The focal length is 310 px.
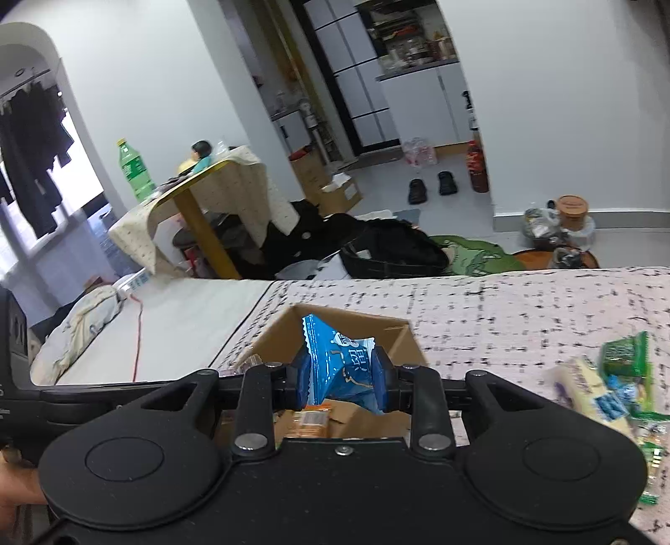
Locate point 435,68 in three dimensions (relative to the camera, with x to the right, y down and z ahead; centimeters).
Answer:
(67.1, -153.3, 186.8)

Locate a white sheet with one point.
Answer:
(180,327)

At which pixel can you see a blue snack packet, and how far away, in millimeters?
[339, 365], 121 millimeters

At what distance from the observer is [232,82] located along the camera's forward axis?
1.395 metres

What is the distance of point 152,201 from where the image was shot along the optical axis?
76.7cm

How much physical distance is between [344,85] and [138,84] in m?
2.079

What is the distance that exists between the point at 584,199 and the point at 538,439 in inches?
54.08

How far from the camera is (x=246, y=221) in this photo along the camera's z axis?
1309 mm

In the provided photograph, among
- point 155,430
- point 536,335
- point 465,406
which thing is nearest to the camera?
point 155,430

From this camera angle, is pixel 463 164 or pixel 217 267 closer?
pixel 217 267

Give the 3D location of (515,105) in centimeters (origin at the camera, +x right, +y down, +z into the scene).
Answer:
(63.7, -63.9, 91.0)

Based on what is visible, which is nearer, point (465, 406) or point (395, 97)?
point (465, 406)

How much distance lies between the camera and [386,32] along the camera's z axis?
7.009 ft

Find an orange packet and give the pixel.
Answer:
(312, 419)

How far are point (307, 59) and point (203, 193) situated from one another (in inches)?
89.45

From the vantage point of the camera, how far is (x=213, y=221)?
4.595ft

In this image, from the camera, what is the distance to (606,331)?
24.4cm

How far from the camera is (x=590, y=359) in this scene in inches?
9.31

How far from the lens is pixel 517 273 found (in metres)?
0.386

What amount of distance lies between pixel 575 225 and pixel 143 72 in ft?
7.189
